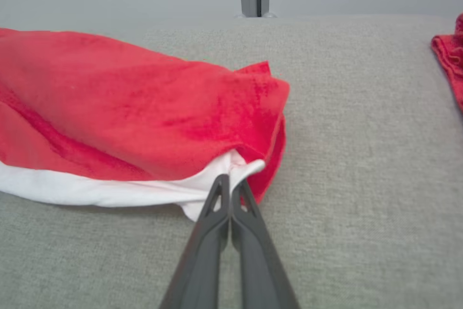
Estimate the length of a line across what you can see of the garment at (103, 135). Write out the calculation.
Real span: about 11.5 cm
Opposite edges: (95, 205), (116, 40)
Span in pixels = sqrt((116 - 95)^2 + (205 - 40)^2) = 166 px
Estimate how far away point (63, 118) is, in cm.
14.4
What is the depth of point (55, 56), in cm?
15.3
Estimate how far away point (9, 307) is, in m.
0.126
